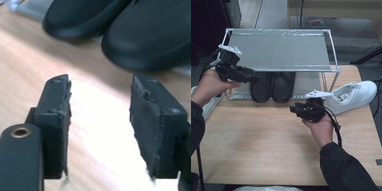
Prompt: Range to the spot at (44, 119), in centimetres? No need to be exact. Answer in JSON.
Response: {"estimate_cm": 7}

Prompt: which one is more distant the spot at (163, 15) or the spot at (3, 190)
Answer in JSON.
Response: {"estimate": "spot at (163, 15)"}

Prompt: Camera distance of the slippers @ (178, 4), in centimetres? No need to be exact. Answer in JSON.
Response: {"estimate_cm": 22}

Prompt: If I'm looking through this camera, how far away is the spot at (165, 36), in centimetres? No need to be exact. Answer in JSON.
Response: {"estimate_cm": 21}

Prompt: Can you tell me whether the spot at (32, 27) or the spot at (120, 168) is closer to the camera? Answer in JSON.
Response: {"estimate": "spot at (120, 168)"}

Prompt: Guess how far the spot at (94, 118) is from the lens. Use centimetres. No need to be exact. Answer in JSON.
Response: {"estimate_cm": 22}

